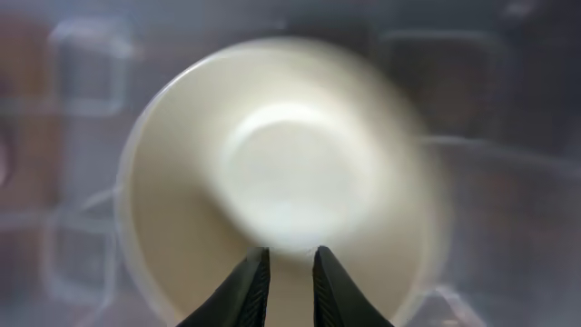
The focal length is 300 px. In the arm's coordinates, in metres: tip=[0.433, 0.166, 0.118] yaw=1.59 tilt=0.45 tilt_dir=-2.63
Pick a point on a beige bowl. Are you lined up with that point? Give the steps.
Beige bowl: pixel (275, 160)
Going straight down, the gripper lands at: (324, 206)
Gap right in the image ≈ -0.035 m
Gap up in the image ≈ 0.032 m
Image right, in the arm's axes = (cos(yaw), sin(yaw)) = (cos(1.59), sin(1.59)) = (-0.019, 1.000)
Image up, in the arm's axes = (-sin(yaw), cos(yaw)) = (-1.000, -0.019)
Move = gap right * image right + gap up * image up = -0.035 * (-0.019, 1.000) + 0.032 * (-1.000, -0.019) = (-0.031, -0.036) m
Target = tip + move = (0.433, 0.166) + (-0.031, -0.036) = (0.402, 0.130) m
Length of the move = sqrt((-0.031)^2 + (-0.036)^2) = 0.048 m
Lined up (within 0.02 m)? 0.048 >= 0.02, so no
